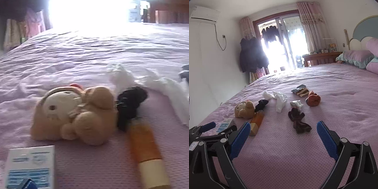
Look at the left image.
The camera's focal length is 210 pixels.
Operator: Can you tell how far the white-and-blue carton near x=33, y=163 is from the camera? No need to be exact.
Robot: 19 cm
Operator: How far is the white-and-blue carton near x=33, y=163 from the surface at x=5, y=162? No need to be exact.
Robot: 8 cm
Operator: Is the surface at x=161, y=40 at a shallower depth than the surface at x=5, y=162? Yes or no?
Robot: no
